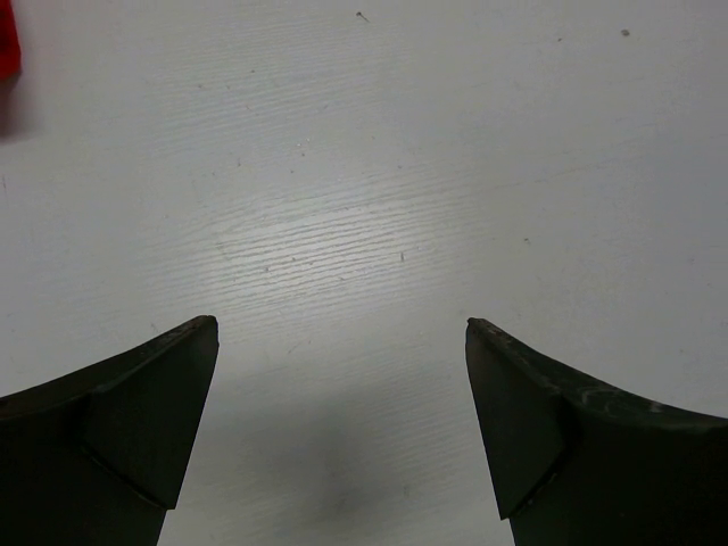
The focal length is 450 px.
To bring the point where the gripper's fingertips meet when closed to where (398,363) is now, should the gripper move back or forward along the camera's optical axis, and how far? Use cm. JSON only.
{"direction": "forward", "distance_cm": 14.6}

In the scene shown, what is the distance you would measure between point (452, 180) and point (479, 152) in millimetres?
29

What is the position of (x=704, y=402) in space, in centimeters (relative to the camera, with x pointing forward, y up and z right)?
(31.6, -8.9, 25.0)

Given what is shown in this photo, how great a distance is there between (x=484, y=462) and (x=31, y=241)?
0.32m

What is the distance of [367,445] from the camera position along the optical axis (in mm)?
287

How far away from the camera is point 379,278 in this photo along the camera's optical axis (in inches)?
11.80

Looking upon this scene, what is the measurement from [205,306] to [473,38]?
0.27 m

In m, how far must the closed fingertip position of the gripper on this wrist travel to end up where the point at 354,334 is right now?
0.15

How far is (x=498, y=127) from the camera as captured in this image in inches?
12.65

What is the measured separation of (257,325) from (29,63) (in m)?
0.23

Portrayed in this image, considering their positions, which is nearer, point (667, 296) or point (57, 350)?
point (57, 350)

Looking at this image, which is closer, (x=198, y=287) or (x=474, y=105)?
(x=198, y=287)

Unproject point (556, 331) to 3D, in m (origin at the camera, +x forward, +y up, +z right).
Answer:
(0.310, -0.038, 0.140)

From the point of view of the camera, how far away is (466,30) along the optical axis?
32.7 centimetres

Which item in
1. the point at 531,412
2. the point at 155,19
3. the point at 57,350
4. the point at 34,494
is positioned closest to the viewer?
the point at 34,494

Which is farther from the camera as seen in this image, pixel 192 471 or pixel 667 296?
pixel 667 296

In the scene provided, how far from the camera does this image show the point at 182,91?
0.30 m

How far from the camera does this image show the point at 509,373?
0.351 ft

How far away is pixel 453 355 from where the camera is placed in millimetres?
300

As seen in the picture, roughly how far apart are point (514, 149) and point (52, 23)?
0.33m

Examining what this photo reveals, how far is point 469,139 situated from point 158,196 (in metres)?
0.22

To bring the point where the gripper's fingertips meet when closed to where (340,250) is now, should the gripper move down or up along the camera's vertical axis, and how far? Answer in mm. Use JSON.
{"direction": "up", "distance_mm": 34}

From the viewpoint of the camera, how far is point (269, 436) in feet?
0.92

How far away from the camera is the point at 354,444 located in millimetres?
286

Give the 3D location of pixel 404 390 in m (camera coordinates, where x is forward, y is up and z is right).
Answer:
(0.294, -0.074, 0.032)

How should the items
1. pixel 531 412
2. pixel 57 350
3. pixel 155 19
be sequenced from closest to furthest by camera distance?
pixel 531 412 → pixel 57 350 → pixel 155 19

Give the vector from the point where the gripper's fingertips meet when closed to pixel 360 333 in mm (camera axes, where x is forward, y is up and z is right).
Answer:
(145, -20, 8)
